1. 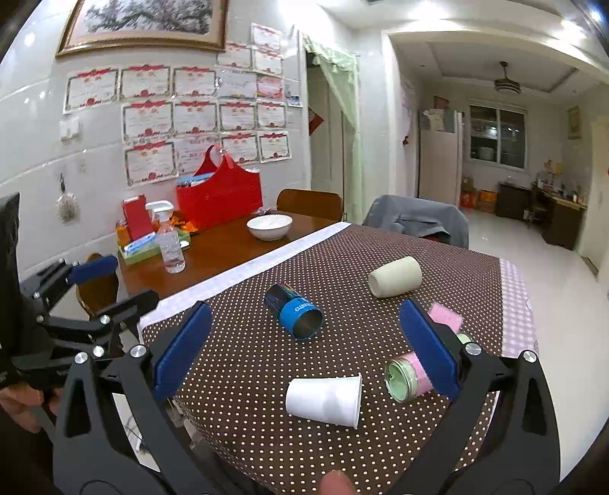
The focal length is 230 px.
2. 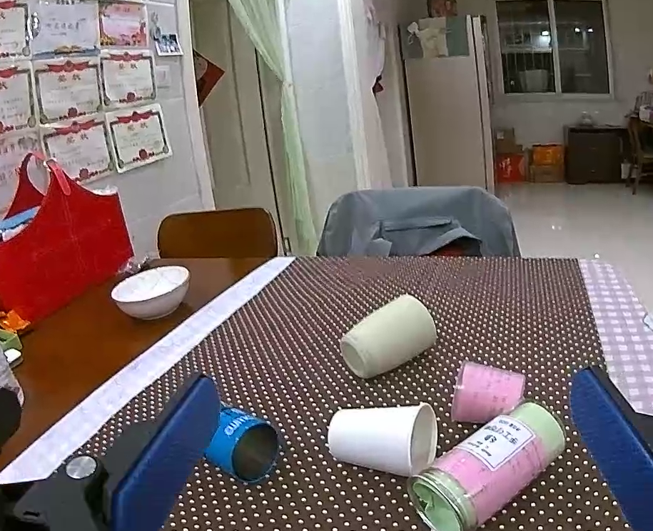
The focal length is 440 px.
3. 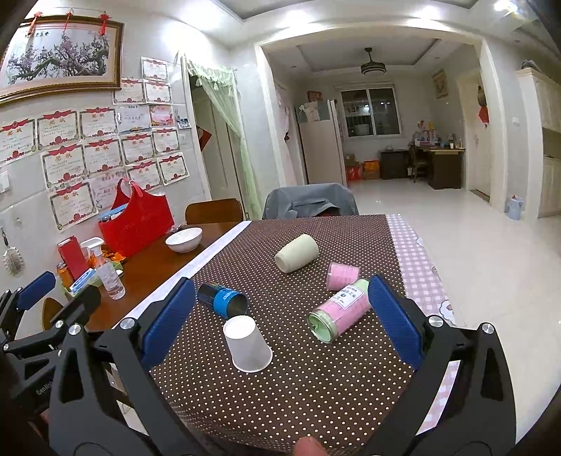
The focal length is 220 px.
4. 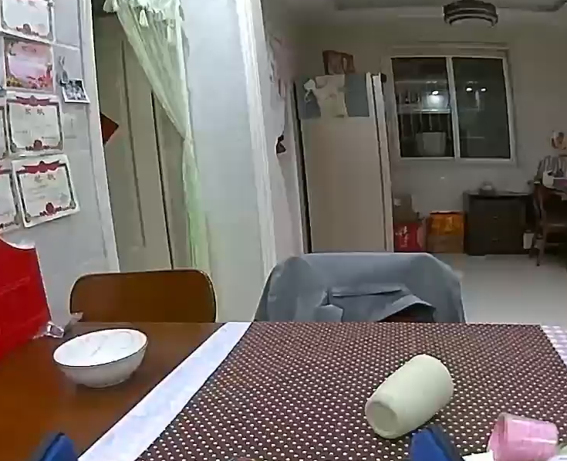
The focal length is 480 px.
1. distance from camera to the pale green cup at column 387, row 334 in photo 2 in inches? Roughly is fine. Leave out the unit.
20
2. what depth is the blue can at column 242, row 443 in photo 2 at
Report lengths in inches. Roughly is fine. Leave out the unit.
15
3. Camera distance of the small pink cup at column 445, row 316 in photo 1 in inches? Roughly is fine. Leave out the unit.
13
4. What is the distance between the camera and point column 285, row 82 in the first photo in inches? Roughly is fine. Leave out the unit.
55
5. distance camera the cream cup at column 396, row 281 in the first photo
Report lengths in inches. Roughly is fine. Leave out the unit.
18
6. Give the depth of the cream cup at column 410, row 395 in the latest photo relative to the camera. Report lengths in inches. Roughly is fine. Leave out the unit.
21
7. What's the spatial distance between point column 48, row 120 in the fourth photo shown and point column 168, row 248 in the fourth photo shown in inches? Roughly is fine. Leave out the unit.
51
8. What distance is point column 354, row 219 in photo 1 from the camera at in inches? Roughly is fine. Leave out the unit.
105
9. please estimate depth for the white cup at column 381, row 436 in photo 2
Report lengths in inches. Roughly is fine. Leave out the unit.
14
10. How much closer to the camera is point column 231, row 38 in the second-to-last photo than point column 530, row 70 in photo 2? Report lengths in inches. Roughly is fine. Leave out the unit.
90
